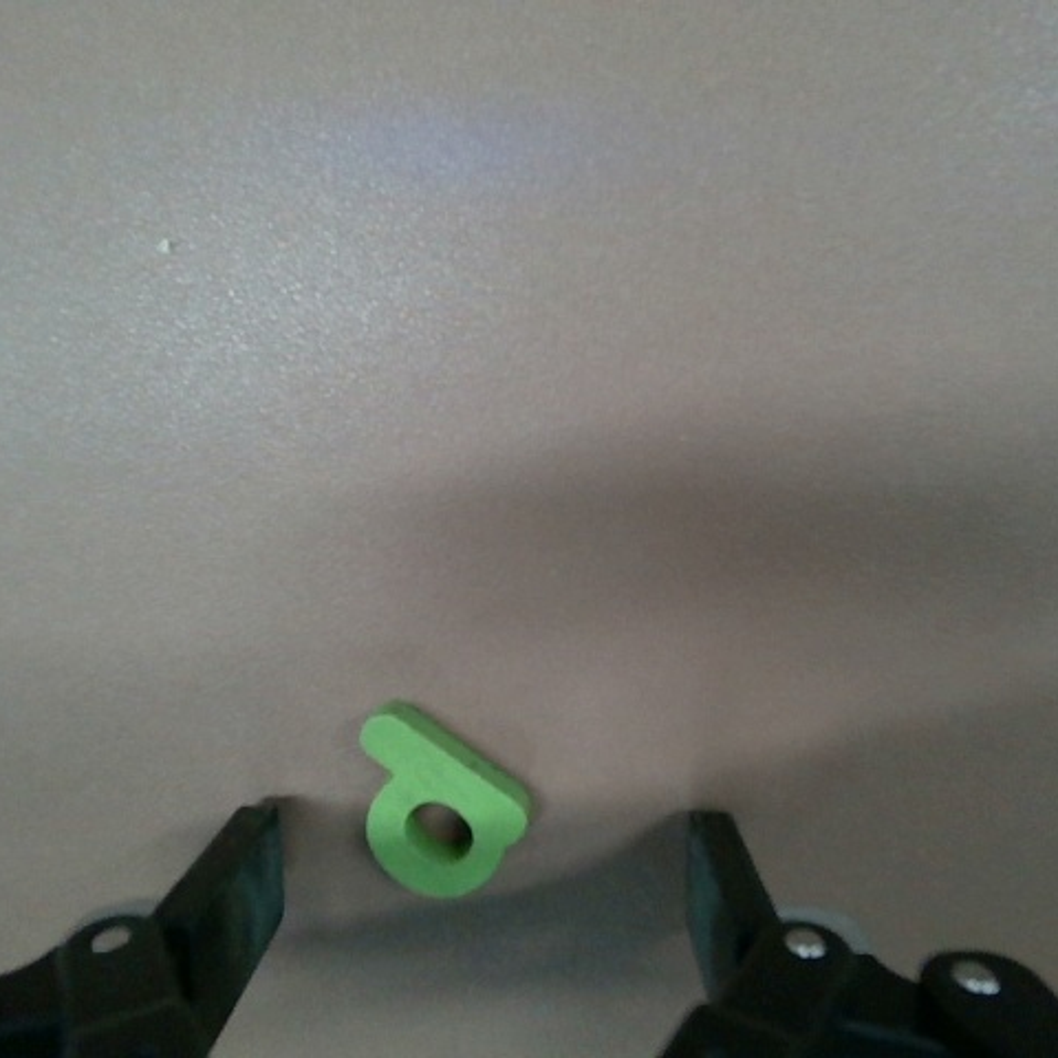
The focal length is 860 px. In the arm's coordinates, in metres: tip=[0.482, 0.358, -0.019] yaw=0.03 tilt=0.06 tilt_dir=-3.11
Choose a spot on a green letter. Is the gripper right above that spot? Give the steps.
Green letter: at (437, 801)
Where the gripper would land: (491, 842)
Offset right in the image ≈ -0.009 m
Offset up in the image ≈ 0.014 m
Image right, in the arm's axes = (cos(yaw), sin(yaw)) = (cos(0.03), sin(0.03)) = (1.000, 0.030)
Image up, in the arm's axes = (-sin(yaw), cos(yaw)) = (-0.030, 1.000)
Move = offset right × image right + offset up × image up = -0.009 × (1.000, 0.030) + 0.014 × (-0.030, 1.000) = (-0.009, 0.014) m
Goal = tip + move = (0.482, 0.358) + (-0.009, 0.014) = (0.473, 0.372) m
Distance to move = √((-0.009)² + 0.014²) = 0.017 m
Lined up (within 0.02 m)? 0.017 < 0.02, so yes
